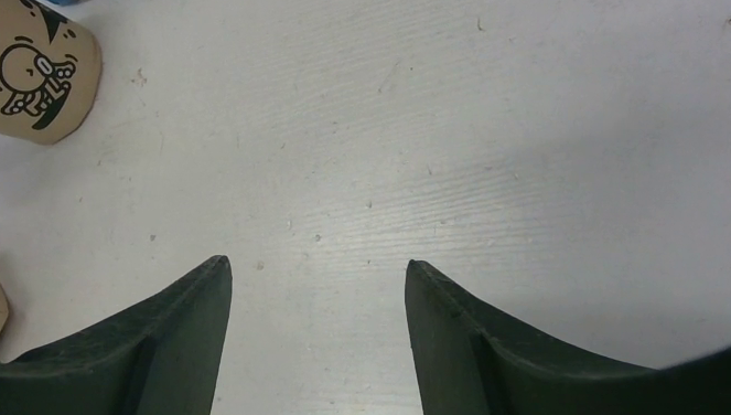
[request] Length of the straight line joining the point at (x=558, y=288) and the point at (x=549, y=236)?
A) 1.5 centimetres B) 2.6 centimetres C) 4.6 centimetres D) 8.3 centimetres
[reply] B
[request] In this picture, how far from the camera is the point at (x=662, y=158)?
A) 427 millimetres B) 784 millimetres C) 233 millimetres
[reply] C
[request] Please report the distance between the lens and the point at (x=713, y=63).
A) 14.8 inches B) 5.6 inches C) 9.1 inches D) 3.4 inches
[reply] C
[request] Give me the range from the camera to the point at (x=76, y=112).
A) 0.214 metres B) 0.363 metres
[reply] B
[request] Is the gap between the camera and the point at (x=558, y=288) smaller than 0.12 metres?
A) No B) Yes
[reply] A
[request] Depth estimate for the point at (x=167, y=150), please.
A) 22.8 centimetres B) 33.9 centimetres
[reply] B
